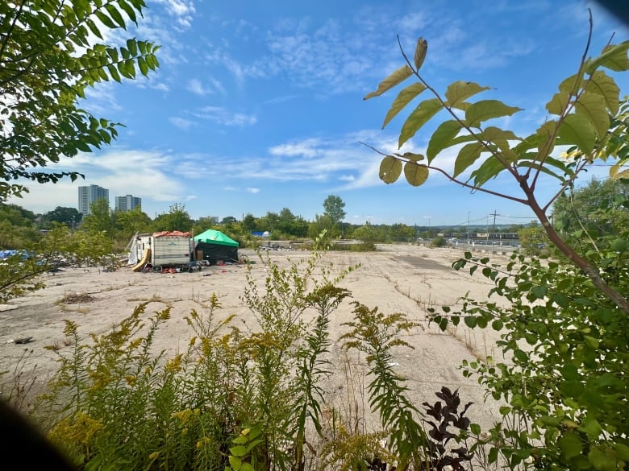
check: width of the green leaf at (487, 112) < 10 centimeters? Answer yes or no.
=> Yes
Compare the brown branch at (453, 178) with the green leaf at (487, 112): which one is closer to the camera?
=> That would be the green leaf.
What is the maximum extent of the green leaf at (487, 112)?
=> That's around 12.0 centimeters.
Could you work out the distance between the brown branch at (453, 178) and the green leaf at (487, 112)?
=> Straight line: 16.9 centimeters.
